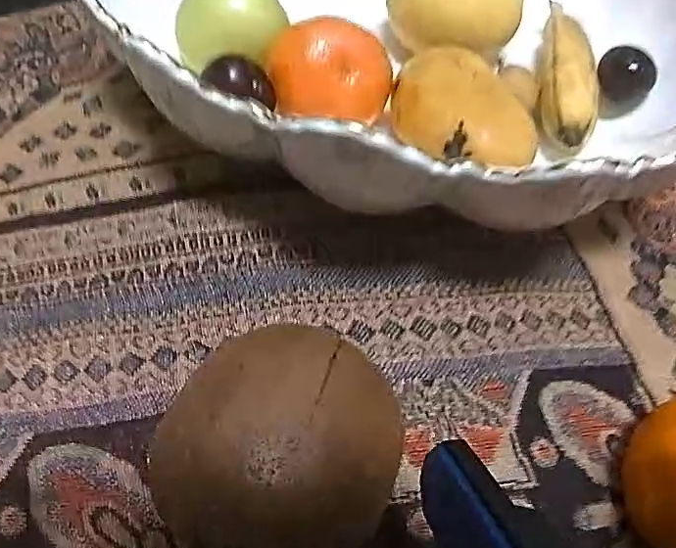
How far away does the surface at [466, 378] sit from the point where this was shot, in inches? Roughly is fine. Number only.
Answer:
7
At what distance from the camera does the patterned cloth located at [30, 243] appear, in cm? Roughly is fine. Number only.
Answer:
19
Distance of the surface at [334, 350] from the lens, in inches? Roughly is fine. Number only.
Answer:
5
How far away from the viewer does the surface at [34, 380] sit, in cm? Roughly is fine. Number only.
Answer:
16
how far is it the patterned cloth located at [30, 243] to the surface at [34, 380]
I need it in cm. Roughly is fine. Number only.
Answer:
6
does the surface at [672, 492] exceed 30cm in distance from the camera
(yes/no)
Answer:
No
